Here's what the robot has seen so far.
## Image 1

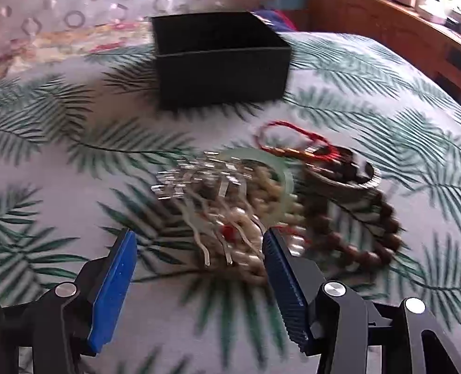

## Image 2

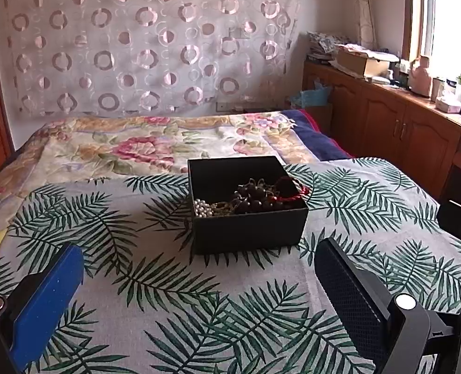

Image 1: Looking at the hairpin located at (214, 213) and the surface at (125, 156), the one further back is the surface at (125, 156).
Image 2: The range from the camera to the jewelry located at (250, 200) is 364 mm.
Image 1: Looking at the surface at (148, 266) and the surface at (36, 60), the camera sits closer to the surface at (148, 266).
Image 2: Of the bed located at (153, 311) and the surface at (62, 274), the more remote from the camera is the bed located at (153, 311).
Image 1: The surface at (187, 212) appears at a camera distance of 165 mm.
